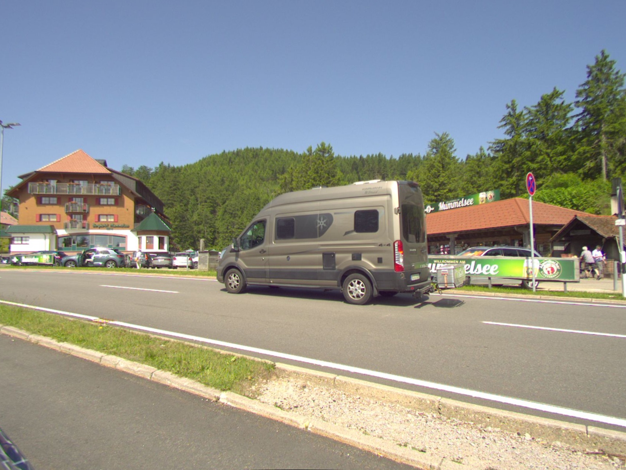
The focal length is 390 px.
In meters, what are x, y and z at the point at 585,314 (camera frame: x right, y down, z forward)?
(5.08, 1.43, 7.48)

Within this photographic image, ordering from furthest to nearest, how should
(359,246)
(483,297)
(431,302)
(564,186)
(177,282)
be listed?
1. (564,186)
2. (177,282)
3. (483,297)
4. (431,302)
5. (359,246)

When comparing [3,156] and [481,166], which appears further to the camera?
[481,166]

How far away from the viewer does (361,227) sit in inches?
337

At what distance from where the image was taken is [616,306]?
27.4 ft

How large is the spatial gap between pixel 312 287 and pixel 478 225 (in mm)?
24909

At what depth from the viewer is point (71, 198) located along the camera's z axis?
65669 millimetres

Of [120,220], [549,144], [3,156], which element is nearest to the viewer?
[3,156]

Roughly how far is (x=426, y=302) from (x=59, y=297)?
9376 millimetres

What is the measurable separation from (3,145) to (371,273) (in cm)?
3277

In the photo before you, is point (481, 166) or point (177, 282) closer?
point (177, 282)

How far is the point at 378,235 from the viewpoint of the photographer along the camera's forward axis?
8330mm

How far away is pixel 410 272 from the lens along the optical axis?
7934 millimetres

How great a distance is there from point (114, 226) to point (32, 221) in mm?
12987

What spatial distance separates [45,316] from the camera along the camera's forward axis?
268 inches

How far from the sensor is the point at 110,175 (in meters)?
65.5

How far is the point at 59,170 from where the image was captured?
64.1 meters

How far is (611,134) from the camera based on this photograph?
53.8 m

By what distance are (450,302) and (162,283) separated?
1011 centimetres

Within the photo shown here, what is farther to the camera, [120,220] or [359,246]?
[120,220]

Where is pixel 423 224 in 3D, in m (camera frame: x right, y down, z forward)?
(2.19, -0.20, 7.85)

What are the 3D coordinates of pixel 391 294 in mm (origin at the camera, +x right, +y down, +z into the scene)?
(1617, 1202, 8169)

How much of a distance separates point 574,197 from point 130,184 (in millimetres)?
65347
